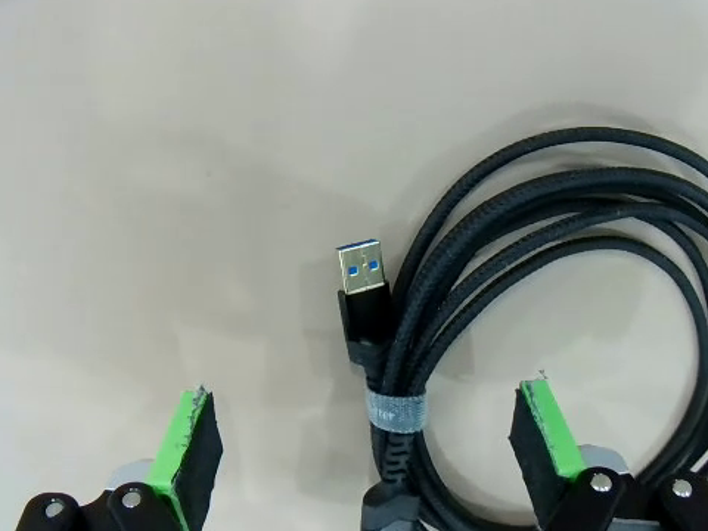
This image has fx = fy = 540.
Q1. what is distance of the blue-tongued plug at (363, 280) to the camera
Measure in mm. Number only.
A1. 145

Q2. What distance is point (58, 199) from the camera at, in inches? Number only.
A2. 5.8

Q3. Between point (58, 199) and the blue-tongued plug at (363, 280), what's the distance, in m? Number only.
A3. 0.097

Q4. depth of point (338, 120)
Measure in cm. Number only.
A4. 14.4

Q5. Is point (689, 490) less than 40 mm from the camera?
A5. no

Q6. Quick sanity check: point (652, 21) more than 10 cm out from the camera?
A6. yes

